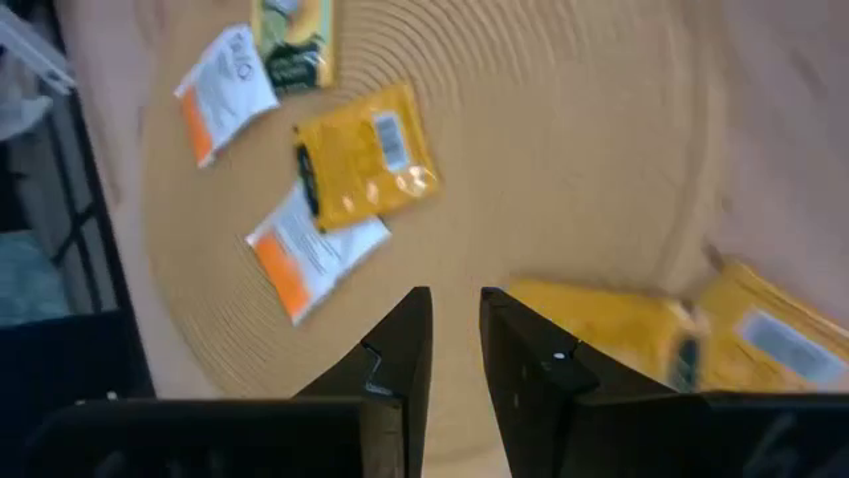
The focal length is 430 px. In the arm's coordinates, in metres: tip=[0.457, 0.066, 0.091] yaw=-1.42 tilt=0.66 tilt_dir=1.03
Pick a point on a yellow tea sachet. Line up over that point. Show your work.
Yellow tea sachet: pixel (361, 148)
Where the gripper would land: (553, 289)
Gap right in the picture: about -0.097 m
Gap up in the picture: about 0.070 m
Picture right, in the arm's axes = (cos(yaw), sin(yaw)) = (cos(-1.42), sin(-1.42)) = (0.150, -0.989)
Picture up, in the arm's axes = (-sin(yaw), cos(yaw)) = (0.989, 0.150)
Move = gap right * picture right + gap up * picture up = -0.097 * (0.150, -0.989) + 0.070 * (0.989, 0.150) = (0.055, 0.106) m
Target = tip + move = (0.457, 0.066) + (0.055, 0.106) = (0.512, 0.172) m
Length of the move = sqrt(0.055^2 + 0.106^2) = 0.119 m
Already lined up (within 0.02 m)? 0.119 >= 0.02, so no
